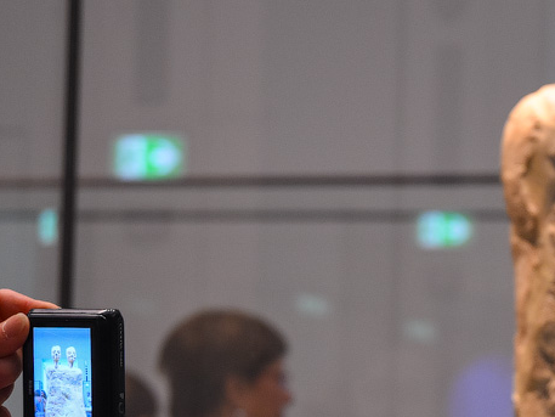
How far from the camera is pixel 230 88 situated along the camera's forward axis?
362 cm

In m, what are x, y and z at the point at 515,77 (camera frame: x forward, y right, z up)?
(3.37, 0.60, 0.33)

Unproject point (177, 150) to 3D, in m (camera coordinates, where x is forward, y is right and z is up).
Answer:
(3.68, -0.27, 0.16)

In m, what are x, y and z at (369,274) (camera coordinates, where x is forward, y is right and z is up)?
(3.53, 0.24, -0.17)

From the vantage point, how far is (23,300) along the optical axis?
1278 millimetres

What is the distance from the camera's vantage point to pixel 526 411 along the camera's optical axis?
85.9 inches

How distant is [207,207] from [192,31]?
469 mm

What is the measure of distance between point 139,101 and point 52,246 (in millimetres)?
468

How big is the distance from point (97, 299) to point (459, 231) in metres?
1.02

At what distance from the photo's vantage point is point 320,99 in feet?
11.6

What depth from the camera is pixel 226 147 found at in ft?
11.9

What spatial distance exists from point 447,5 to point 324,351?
3.12ft

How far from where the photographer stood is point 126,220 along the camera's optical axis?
372 cm

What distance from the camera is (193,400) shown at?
3060mm

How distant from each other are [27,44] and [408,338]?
1.34 metres

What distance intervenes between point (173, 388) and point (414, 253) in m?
0.73

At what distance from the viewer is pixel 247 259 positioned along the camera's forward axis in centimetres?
362

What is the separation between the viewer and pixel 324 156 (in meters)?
3.53
